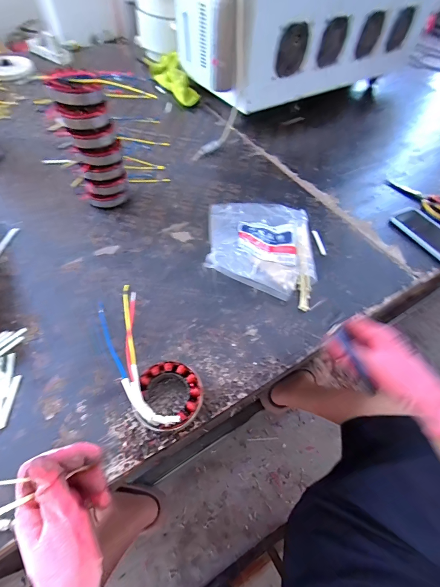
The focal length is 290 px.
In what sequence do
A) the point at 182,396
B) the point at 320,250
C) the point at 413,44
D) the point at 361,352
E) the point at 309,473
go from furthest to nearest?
the point at 413,44, the point at 309,473, the point at 320,250, the point at 182,396, the point at 361,352

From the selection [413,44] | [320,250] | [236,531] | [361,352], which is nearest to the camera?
[361,352]

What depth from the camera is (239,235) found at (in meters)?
0.530

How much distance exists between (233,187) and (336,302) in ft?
1.181

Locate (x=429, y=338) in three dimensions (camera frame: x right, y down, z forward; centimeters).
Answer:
(78.8, 17.1, 108.2)

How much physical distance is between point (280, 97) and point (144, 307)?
0.756 meters

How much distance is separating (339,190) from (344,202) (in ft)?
0.143

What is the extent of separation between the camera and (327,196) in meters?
0.675

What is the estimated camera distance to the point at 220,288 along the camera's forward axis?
504mm

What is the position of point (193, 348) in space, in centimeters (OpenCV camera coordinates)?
(-4.1, 8.4, 44.0)

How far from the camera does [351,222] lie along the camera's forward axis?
62.1cm

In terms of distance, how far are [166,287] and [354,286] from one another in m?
0.342

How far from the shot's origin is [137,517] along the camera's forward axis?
552 millimetres

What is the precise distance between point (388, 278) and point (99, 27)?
4.932 ft

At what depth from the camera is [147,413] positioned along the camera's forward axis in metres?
0.348

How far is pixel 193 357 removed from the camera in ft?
1.415

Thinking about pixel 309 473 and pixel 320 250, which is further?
pixel 309 473

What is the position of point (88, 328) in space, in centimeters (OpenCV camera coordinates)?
(-20.3, 5.4, 44.4)

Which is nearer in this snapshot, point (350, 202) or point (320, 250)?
point (320, 250)

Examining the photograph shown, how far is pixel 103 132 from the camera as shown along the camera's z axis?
0.514m

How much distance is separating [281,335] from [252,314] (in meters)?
0.058

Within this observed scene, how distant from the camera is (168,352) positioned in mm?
434
